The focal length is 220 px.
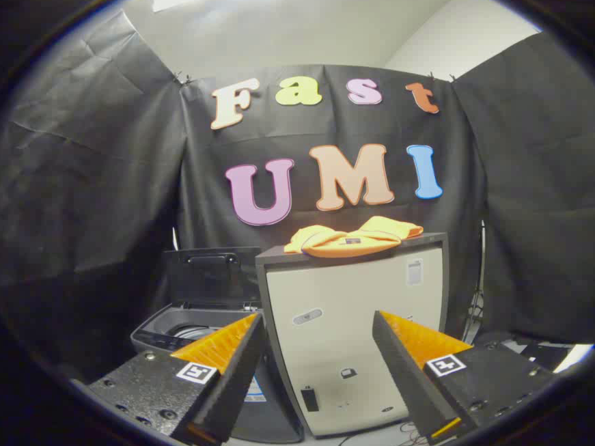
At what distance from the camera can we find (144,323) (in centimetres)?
49.7

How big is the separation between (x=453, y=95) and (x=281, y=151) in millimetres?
1161

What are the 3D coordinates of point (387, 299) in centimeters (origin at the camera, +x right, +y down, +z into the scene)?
(17.3, 17.2, 38.7)

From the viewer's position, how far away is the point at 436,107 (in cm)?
88.8

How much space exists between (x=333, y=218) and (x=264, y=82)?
88.6 cm

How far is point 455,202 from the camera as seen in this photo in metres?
0.837

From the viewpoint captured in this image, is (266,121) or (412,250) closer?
(412,250)

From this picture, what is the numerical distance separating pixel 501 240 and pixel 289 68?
61.00 inches

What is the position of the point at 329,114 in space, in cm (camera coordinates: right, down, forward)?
(13.4, -57.0, 90.4)

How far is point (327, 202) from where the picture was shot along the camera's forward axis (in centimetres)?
85.9

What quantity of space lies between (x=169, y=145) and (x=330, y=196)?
737 mm

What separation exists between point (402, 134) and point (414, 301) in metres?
0.852

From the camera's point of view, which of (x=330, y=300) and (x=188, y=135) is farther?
(x=188, y=135)

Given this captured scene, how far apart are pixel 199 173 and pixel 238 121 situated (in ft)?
1.077

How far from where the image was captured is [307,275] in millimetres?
377

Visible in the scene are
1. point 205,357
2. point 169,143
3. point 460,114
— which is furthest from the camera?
point 460,114

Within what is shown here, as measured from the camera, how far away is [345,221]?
2.858 ft

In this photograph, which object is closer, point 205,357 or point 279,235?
point 205,357

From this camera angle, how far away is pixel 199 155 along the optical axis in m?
0.921

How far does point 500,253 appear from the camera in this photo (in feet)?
2.590

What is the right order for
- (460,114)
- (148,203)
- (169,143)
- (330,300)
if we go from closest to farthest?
(330,300)
(148,203)
(169,143)
(460,114)

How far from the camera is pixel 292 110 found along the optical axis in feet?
3.000

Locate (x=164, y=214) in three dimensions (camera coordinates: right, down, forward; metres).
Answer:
(-0.519, -0.039, 0.764)
